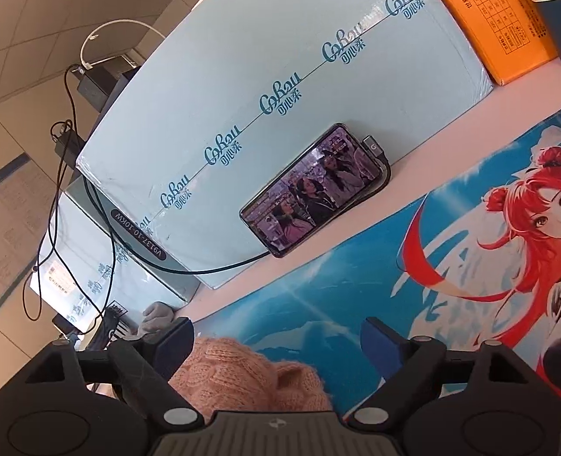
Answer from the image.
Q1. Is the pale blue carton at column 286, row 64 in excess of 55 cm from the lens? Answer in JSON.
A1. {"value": false}

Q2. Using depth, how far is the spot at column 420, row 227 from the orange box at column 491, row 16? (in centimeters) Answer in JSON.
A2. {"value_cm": 26.3}

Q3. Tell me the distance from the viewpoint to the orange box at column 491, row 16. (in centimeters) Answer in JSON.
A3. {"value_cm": 24.1}

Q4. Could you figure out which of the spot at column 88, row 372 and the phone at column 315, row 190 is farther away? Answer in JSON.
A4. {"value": "phone at column 315, row 190"}

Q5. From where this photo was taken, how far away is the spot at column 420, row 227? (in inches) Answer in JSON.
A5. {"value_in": 9.5}

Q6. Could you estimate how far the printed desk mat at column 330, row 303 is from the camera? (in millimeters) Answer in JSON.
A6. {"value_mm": 255}

